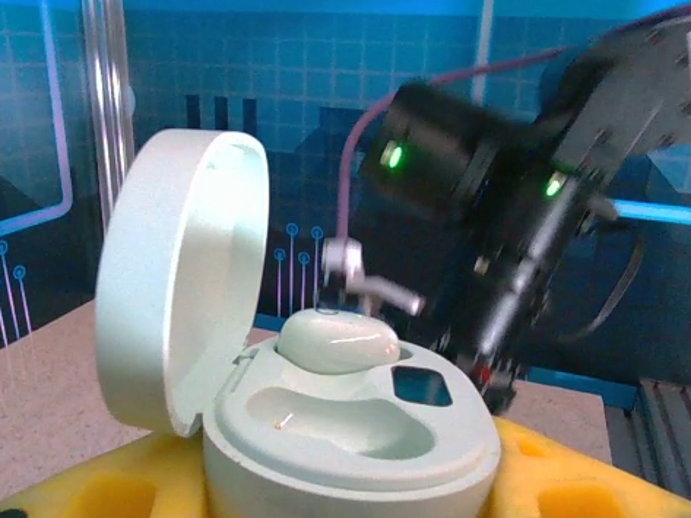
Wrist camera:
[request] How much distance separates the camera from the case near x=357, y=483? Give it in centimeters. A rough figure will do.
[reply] Roughly 7 cm from the viewpoint.
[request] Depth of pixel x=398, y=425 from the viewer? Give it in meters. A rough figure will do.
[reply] Roughly 0.08 m from the viewpoint.
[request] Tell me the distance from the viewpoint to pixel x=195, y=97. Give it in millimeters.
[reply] Estimated at 757 mm.
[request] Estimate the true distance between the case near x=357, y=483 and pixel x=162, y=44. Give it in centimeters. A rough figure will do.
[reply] Somewhere around 79 cm.
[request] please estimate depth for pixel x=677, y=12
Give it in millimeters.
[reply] It's about 268 mm away.
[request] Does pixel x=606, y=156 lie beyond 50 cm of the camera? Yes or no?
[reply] no
